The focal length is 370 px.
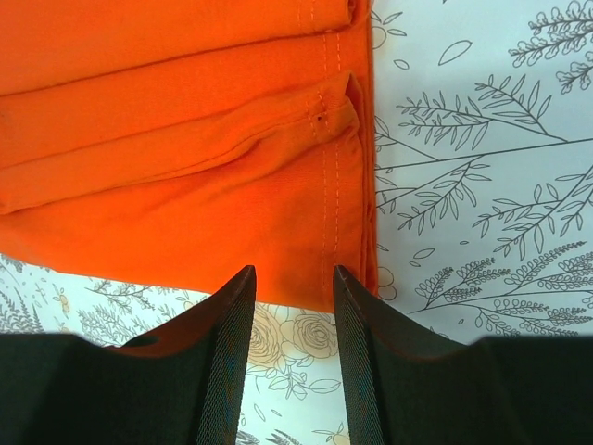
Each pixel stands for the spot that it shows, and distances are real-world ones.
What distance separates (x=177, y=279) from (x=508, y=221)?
6.81 inches

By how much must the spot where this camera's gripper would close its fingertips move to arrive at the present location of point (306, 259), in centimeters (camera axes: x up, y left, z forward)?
(0.4, -0.6, 2.2)

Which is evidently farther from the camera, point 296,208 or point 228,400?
point 296,208

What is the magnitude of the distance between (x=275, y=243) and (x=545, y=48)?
126mm

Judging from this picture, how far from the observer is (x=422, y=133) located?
13.7 centimetres

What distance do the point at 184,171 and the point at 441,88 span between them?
0.12 m

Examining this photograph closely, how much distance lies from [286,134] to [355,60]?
3.8cm

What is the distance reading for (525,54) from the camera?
11.6 centimetres

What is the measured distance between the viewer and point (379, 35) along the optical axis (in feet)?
0.44

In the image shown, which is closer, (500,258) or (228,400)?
(228,400)

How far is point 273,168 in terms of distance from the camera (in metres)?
0.16

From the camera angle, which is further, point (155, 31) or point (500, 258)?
point (155, 31)

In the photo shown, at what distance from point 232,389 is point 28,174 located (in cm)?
23.9

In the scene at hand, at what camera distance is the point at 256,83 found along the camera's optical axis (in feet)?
0.53

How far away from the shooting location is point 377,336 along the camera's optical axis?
7.7cm

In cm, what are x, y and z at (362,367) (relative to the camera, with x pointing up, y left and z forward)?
(-3.1, -1.4, 8.0)

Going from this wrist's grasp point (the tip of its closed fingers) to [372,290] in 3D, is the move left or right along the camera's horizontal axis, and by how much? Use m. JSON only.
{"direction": "right", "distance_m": 0.035}

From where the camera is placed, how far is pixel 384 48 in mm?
135

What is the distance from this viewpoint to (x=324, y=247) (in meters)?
0.17

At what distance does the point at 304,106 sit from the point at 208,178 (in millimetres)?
67

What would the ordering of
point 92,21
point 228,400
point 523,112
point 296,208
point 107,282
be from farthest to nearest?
point 107,282 > point 92,21 > point 296,208 > point 523,112 > point 228,400

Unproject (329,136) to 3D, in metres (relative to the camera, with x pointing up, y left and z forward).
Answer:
(0.035, -0.013, 0.144)

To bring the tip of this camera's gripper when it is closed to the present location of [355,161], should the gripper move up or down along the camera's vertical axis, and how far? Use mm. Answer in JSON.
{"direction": "up", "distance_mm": 45}

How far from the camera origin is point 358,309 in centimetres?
9.6

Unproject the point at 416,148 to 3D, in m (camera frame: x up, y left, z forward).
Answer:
(0.030, -0.046, 0.140)

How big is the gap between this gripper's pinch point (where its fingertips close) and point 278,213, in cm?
3.4

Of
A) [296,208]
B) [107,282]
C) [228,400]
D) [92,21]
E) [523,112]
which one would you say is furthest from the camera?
[107,282]
